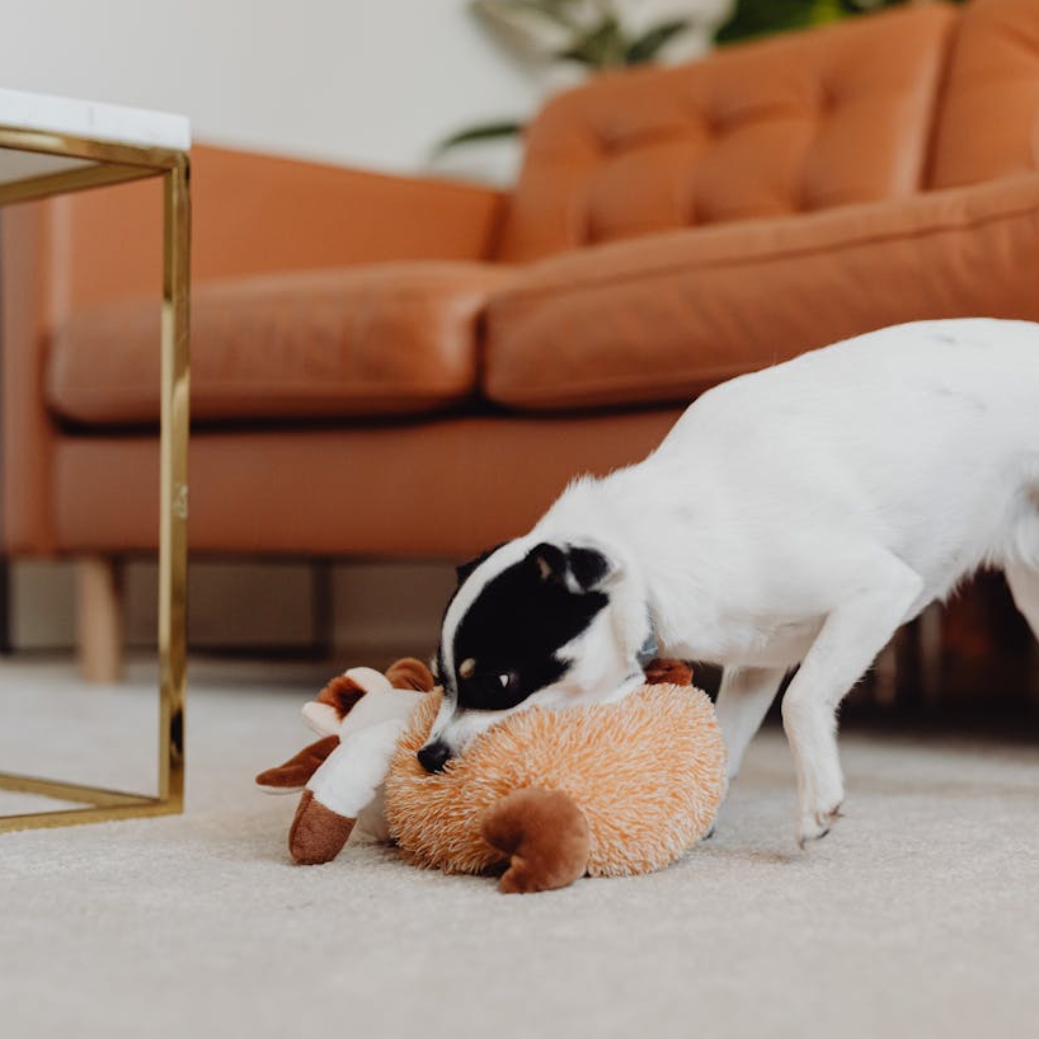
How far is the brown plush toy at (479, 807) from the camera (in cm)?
118.8
